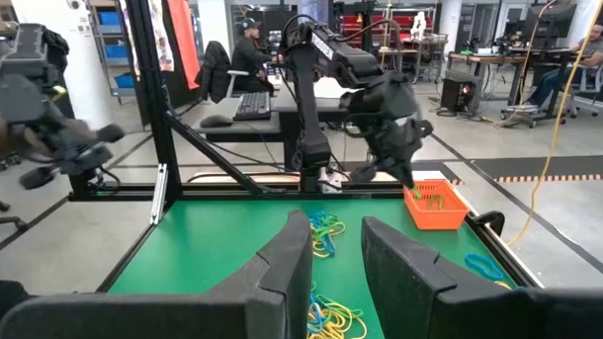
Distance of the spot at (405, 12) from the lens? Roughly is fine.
4.8 metres.

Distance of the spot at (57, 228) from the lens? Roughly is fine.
2.3 metres.

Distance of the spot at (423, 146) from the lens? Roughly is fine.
3.5 metres.

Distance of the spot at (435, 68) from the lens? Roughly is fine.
5.3 metres.

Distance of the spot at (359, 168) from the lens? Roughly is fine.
0.6 metres.

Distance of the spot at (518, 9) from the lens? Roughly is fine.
4.5 metres.

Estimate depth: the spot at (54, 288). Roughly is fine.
1.8 metres.

